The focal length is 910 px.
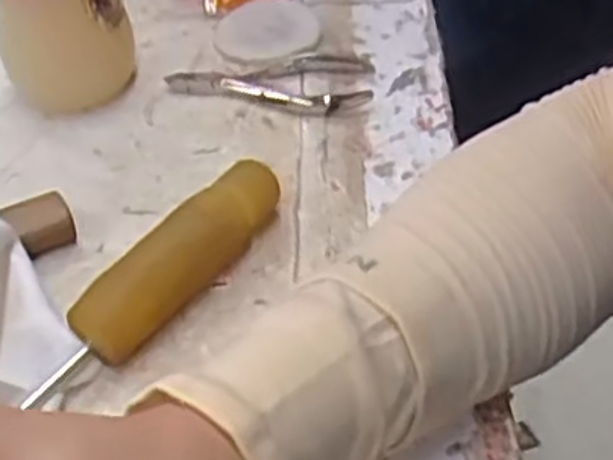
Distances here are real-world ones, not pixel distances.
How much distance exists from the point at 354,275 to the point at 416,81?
0.724 feet

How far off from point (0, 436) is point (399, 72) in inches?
13.18

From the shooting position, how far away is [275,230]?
381mm

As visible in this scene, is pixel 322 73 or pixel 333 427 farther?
pixel 322 73

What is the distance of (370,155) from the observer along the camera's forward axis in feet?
1.378

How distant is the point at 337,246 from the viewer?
0.374 meters

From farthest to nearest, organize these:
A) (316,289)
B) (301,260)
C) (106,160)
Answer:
(106,160)
(301,260)
(316,289)

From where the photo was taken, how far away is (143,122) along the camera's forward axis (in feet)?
1.454

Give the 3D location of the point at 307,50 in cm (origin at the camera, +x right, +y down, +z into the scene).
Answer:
(0.0, -9.6, 48.1)

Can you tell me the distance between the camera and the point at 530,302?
0.289 metres

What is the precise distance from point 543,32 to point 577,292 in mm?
706

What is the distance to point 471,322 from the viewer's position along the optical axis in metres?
0.274

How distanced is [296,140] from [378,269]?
0.167 m

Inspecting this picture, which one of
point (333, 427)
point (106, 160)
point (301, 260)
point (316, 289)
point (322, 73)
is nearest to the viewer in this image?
point (333, 427)

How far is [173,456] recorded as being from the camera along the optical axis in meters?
0.200

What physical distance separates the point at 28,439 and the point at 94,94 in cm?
29.9

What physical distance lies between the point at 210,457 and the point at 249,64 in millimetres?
303

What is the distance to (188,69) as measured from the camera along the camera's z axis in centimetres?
48.2

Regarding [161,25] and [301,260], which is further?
[161,25]

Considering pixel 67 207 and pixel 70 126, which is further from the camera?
pixel 70 126

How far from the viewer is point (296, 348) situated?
0.245 meters

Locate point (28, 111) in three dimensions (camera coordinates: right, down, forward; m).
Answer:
(-0.140, -0.060, 0.454)

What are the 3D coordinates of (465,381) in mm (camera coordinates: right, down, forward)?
(48, 46, 277)
